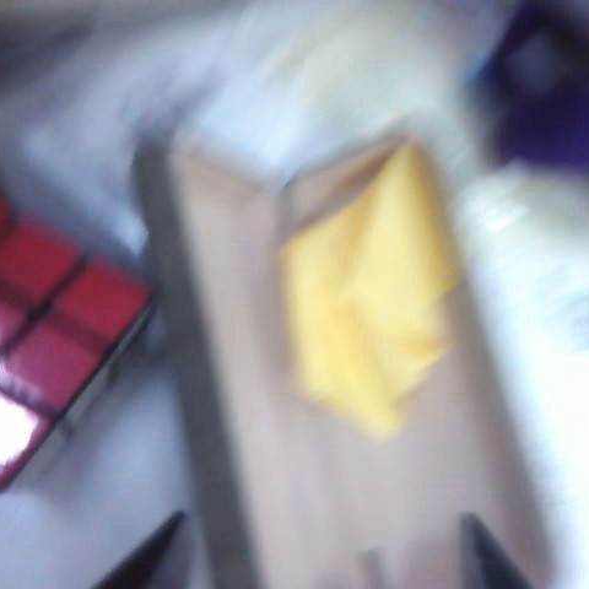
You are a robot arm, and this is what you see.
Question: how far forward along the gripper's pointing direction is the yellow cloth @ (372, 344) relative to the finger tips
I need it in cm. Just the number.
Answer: 9.6

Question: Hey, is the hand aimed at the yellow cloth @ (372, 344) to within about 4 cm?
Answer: yes

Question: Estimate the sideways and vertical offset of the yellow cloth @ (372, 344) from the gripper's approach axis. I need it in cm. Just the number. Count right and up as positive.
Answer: 0.6, -2.9

